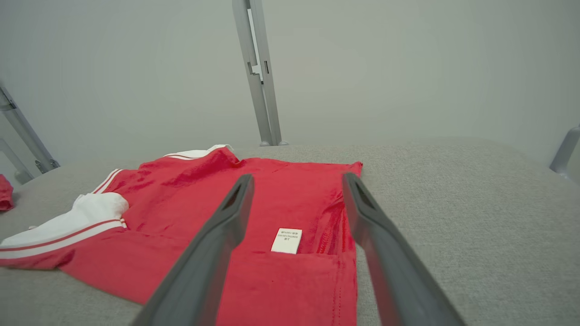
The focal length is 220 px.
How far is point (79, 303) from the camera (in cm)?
21.3
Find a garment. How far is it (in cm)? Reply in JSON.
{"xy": [287, 289], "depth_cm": 18.8}
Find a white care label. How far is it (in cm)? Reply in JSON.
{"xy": [287, 241], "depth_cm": 23.6}
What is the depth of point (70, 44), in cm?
69.6
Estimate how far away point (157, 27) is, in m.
0.647
